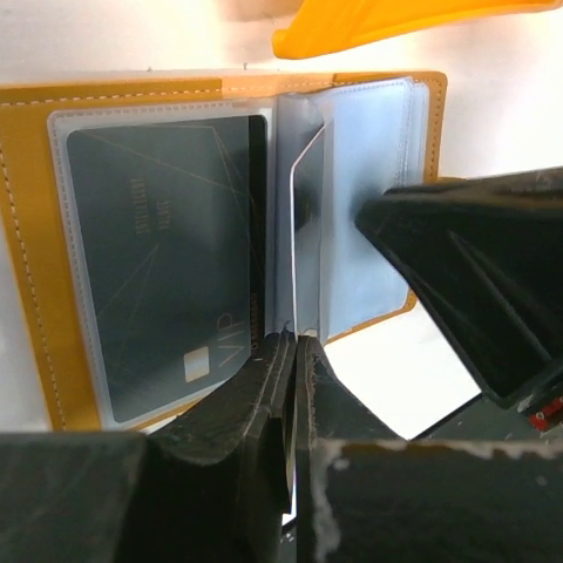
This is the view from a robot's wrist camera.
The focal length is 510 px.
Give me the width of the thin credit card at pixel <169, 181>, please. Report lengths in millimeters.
53 mm
